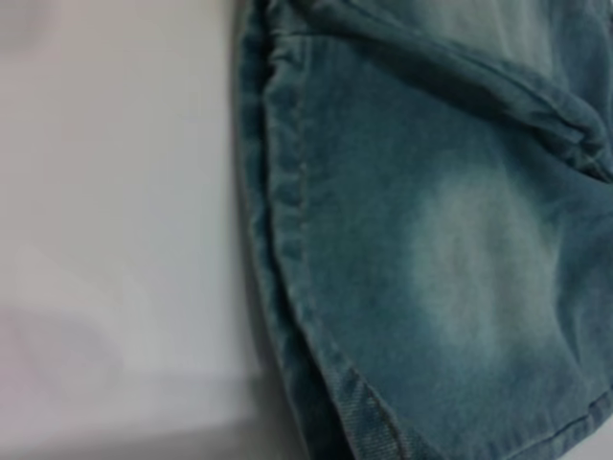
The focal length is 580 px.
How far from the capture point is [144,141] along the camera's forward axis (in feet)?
0.499

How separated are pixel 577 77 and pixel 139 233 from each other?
0.352 metres

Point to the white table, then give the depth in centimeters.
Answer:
[115,210], 14.4 centimeters

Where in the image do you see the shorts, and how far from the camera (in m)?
(441, 249), 0.247 m

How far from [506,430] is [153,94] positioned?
0.733 ft

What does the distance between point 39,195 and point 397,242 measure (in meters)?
0.133

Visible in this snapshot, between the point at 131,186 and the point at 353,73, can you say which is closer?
the point at 131,186

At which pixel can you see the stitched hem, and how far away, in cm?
(287, 240), 17.8 cm

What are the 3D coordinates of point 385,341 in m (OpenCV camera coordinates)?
(0.031, 0.040, 0.212)

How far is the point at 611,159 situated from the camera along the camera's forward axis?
0.376 meters

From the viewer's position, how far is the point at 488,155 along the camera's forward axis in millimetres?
285

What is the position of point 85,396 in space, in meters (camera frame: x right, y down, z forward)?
(-0.049, 0.037, 0.134)

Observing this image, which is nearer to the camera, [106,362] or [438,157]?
[106,362]

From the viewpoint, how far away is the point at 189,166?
6.35 inches

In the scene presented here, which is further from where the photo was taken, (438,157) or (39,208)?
(438,157)

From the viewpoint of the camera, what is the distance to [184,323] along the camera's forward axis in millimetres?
155

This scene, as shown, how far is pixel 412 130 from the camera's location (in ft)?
0.776

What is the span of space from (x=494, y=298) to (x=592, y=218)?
5.48 inches

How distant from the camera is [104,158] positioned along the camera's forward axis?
0.144 metres

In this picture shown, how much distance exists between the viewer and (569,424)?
332 millimetres
